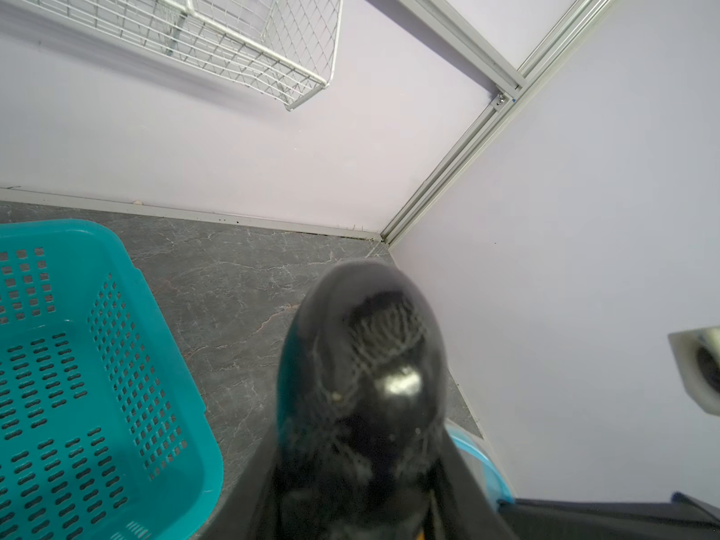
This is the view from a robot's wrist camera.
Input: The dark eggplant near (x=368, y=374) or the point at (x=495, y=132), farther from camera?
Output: point at (x=495, y=132)
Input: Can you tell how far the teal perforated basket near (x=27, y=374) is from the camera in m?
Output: 0.267
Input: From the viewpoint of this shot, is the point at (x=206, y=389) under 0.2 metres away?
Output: nope
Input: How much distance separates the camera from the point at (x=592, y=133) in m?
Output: 0.509
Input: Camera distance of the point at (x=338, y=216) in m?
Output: 0.679
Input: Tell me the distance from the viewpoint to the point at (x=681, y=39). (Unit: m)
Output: 0.437
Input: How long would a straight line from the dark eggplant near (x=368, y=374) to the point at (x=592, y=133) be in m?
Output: 0.629
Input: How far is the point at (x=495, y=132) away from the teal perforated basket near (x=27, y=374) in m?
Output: 0.753
